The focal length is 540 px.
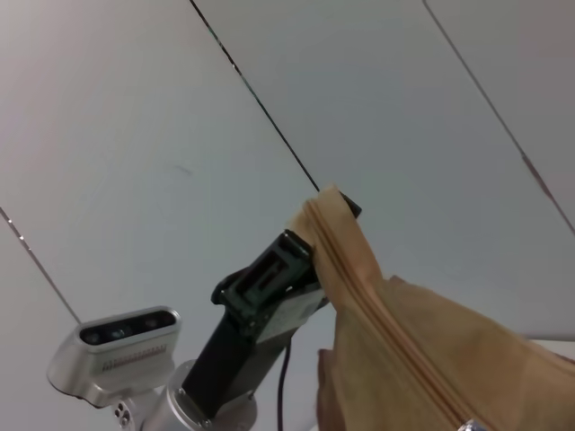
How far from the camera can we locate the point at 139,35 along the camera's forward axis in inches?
28.87

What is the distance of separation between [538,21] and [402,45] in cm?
13.7

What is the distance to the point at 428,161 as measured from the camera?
0.646 metres

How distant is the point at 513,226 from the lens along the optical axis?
625 millimetres

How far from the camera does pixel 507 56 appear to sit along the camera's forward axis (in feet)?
1.810

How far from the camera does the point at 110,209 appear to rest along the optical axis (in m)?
0.746

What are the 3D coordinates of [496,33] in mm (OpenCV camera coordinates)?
(204, -184, 551)

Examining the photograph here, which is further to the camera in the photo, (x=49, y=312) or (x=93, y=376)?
(x=49, y=312)

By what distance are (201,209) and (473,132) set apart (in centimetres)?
38.2

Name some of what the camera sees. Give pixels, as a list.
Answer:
- bag (468, 359)
- zipper (386, 324)

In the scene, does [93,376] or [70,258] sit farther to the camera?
[70,258]

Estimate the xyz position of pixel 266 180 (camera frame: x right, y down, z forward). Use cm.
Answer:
(-4.0, -5.4, 79.8)

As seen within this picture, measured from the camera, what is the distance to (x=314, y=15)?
25.11 inches

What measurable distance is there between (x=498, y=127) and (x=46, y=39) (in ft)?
1.871

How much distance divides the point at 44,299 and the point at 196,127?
0.305 m

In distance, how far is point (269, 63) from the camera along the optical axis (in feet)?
2.321

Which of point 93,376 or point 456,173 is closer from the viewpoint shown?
point 93,376

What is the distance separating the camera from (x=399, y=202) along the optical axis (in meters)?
0.691
